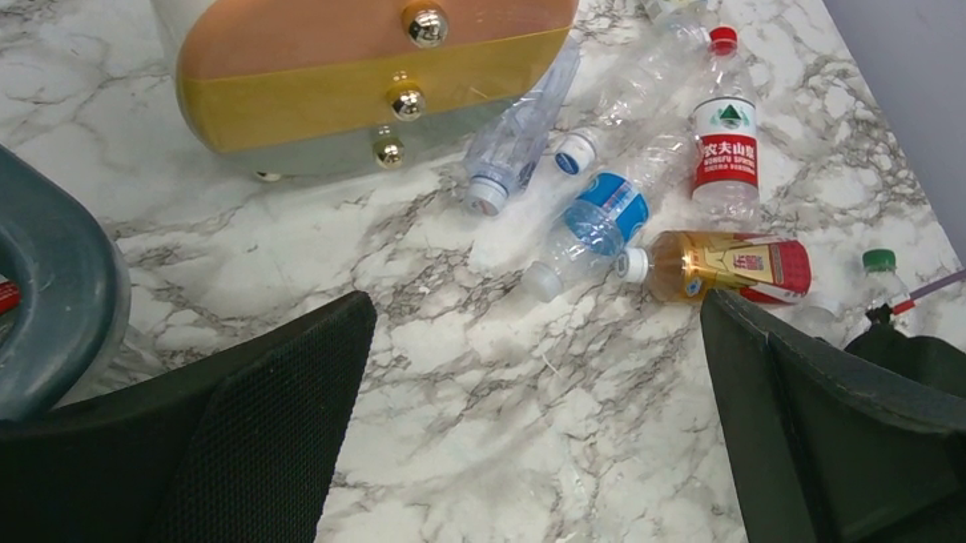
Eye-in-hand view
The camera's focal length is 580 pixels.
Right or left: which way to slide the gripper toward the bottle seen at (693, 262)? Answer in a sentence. In the photo, the bottle seen at (693, 262) is found to the right of the gripper.
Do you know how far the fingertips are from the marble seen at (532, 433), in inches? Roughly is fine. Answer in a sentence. Distance from the claw tips to the marble seen at (532, 433) is estimated at 13 inches.
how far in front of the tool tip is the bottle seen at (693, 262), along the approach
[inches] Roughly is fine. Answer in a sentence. The forward distance from the fingertips along the gripper's pointing direction to the bottle seen at (693, 262) is 8 inches.
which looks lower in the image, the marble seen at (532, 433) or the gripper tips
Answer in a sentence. The marble seen at (532, 433) is lower in the image.
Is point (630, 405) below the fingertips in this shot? Yes.
